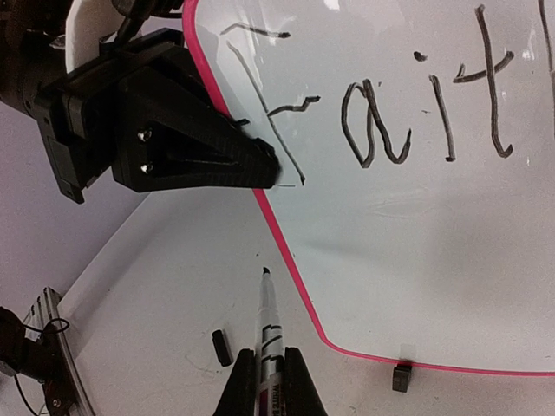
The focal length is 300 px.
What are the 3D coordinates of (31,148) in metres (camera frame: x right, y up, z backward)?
(-0.435, 0.112, -0.419)

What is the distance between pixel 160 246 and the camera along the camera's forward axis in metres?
0.47

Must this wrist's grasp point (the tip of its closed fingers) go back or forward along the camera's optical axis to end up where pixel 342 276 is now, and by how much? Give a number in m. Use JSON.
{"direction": "forward", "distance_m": 0.077}

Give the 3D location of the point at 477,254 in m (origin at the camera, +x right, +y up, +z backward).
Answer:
(0.098, -0.021, -0.117)

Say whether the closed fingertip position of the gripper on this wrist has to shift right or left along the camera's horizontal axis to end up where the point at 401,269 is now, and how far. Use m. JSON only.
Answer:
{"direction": "right", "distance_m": 0.068}

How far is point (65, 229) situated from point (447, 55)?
25.21 inches

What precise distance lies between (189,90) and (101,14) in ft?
0.19

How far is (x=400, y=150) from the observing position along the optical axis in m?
0.11

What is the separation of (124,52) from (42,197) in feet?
1.63

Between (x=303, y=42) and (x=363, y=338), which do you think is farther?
(x=363, y=338)

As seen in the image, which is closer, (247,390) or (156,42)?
(247,390)

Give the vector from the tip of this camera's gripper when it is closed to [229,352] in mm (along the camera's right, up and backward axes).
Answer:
(-47, -105, -207)

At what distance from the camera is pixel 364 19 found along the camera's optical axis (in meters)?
0.08

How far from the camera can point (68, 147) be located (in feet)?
0.34

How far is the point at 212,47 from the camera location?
11.2 centimetres

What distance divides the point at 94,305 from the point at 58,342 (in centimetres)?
10.2

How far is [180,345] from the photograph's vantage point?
33.0 centimetres

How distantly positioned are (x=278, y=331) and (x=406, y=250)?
0.256 feet

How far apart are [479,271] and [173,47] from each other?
19.2 centimetres

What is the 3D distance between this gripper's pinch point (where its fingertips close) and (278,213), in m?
0.08

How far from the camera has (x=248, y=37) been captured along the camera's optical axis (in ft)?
0.34

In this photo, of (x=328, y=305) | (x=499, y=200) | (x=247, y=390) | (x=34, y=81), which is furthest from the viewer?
(x=328, y=305)

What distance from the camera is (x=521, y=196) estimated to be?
3.51 inches

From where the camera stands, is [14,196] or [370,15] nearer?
[370,15]

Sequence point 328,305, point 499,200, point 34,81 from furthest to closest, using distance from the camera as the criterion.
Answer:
point 328,305 > point 34,81 > point 499,200

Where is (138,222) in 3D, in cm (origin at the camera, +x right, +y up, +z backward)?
(-26.0, -2.5, -55.2)

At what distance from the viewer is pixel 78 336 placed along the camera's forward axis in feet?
1.35
